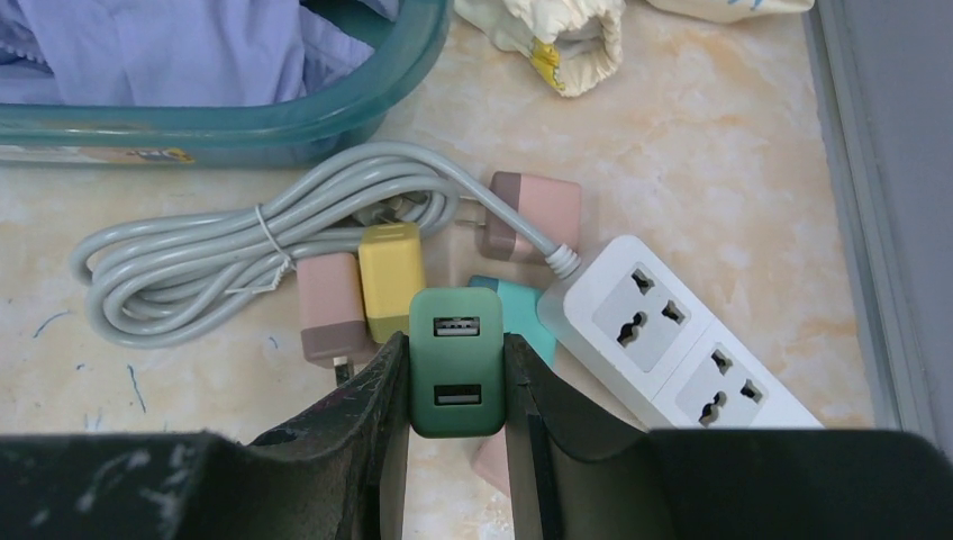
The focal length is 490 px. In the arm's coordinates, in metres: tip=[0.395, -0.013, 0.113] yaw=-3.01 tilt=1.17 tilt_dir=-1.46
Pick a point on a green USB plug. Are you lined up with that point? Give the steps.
Green USB plug: at (457, 399)
Going straight down, the gripper lands at: (463, 340)
Offset right in the image ≈ -0.002 m
Offset up in the image ≈ -0.019 m
Image right, in the arm's axes = (cos(yaw), sin(yaw)) = (cos(-3.01), sin(-3.01)) = (-0.991, -0.131)
Image up, in the arm's axes = (-sin(yaw), cos(yaw)) = (0.131, -0.991)
Move = offset right × image right + offset up × image up = -0.002 × (-0.991, -0.131) + (-0.019) × (0.131, -0.991) = (-0.001, 0.019) m
Goal = tip + move = (0.395, -0.013) + (-0.001, 0.019) = (0.394, 0.006) m
Distance to move = √((-0.001)² + 0.019²) = 0.019 m
Lined up (within 0.02 m)? 0.019 < 0.02, so yes
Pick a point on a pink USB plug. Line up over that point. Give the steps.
Pink USB plug: at (335, 340)
Going straight down, the gripper lands at: (463, 340)
Offset right in the image ≈ -0.052 m
Offset up in the image ≈ 0.009 m
Image right, in the arm's axes = (cos(yaw), sin(yaw)) = (cos(-3.01), sin(-3.01)) = (-0.991, -0.131)
Image up, in the arm's axes = (-sin(yaw), cos(yaw)) = (0.131, -0.991)
Move = offset right × image right + offset up × image up = -0.052 × (-0.991, -0.131) + 0.009 × (0.131, -0.991) = (0.053, -0.002) m
Goal = tip + move = (0.395, -0.013) + (0.053, -0.002) = (0.448, -0.015) m
Distance to move = √(0.053² + (-0.002)²) = 0.053 m
Lined up before the move (within 0.02 m)? 0.053 ≥ 0.02, so no
